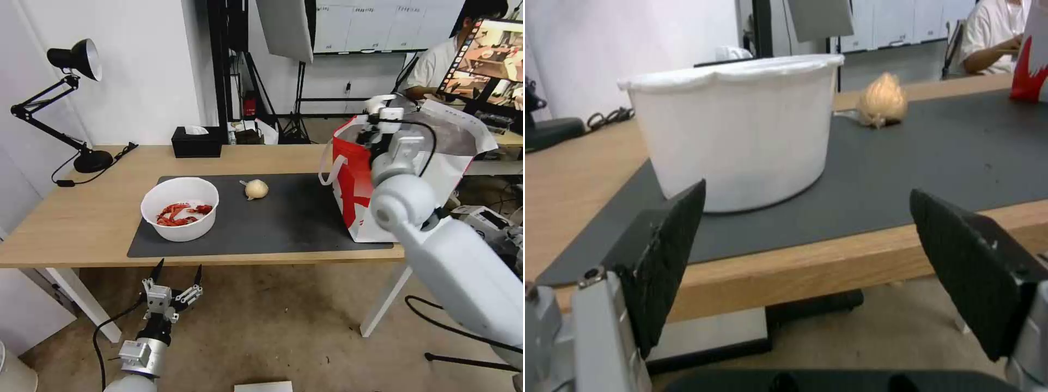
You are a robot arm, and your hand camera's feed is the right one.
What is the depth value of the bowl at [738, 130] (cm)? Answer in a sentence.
The z-distance from the camera to the bowl at [738, 130] is 20.8 centimeters.

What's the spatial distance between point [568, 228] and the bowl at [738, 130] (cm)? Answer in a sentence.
The segment joining point [568, 228] and the bowl at [738, 130] has a length of 20.0 centimeters.

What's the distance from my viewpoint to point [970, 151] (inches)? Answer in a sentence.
Point [970, 151] sits 12.4 inches from the camera.

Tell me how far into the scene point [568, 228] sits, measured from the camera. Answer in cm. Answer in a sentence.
The range from the camera to point [568, 228] is 26.4 centimeters.

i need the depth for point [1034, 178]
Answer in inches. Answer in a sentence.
The distance between the lens and point [1034, 178] is 9.9 inches.

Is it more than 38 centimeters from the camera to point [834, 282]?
no

